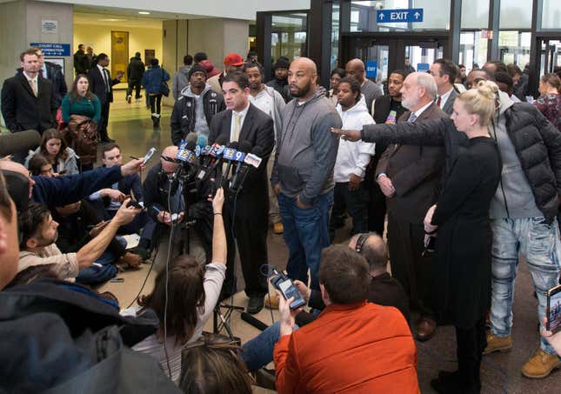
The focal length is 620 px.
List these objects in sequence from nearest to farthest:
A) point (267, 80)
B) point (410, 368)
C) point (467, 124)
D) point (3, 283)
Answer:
point (3, 283) → point (410, 368) → point (467, 124) → point (267, 80)

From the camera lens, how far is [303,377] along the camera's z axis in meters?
2.29

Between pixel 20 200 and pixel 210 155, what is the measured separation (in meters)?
1.53

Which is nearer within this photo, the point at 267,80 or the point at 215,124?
the point at 215,124

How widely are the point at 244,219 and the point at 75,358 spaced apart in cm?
349

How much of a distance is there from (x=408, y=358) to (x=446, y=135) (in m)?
1.86

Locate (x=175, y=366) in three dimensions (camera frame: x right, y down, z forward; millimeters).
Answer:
(-465, 749, 2758)

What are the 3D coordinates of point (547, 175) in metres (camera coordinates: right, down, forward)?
(1.47, -0.12, 3.44)

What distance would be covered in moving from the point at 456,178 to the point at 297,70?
5.09ft

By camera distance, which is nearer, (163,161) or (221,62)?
(163,161)

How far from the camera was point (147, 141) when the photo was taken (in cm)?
1223

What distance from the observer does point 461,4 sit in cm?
962

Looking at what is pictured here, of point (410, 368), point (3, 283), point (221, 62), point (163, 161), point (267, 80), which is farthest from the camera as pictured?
point (221, 62)

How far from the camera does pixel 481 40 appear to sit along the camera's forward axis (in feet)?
34.5

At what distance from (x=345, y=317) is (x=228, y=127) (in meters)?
2.36

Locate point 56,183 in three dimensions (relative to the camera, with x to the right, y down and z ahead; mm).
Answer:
(-1305, -76, 3646)

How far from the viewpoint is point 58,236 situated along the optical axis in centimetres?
489

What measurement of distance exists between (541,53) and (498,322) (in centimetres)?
695

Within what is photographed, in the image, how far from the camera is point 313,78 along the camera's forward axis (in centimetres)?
437

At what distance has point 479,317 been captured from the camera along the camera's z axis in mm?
3424

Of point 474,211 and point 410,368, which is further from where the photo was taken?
point 474,211

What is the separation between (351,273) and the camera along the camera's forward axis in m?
2.48

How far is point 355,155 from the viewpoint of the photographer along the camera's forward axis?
564 cm
